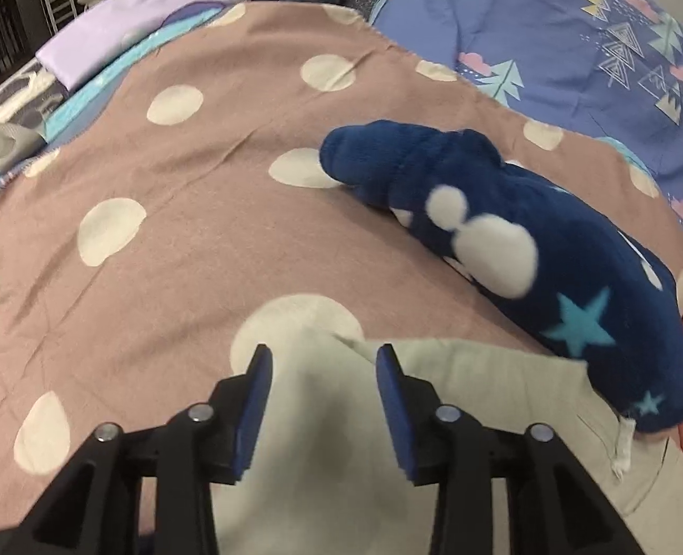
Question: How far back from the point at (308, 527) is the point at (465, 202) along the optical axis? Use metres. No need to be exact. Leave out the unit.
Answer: 0.07

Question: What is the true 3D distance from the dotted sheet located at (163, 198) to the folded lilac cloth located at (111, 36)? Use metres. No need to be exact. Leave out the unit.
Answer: 0.40

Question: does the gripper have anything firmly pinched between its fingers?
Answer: no, it doesn't look like anything is pinched, though there's pale grey-green cloth right below the fingers.

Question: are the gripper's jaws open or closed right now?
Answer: the jaws are open, with a gap between them.

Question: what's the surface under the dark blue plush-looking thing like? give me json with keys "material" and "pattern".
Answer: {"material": "fabric", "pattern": "off-white spots on dusty pink-brown"}

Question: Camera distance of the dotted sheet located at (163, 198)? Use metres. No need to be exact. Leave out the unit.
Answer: 0.24

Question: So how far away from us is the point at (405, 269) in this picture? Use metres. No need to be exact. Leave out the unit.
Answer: 0.23

